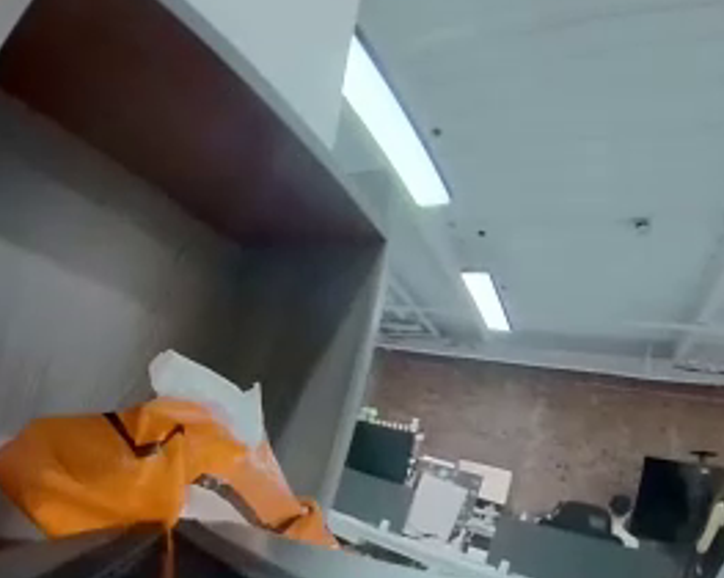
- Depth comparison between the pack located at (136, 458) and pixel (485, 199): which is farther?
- pixel (485, 199)
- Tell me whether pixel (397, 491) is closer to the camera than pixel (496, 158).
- yep
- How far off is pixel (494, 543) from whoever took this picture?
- about 2.02 metres
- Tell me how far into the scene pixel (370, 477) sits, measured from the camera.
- about 2.47 metres
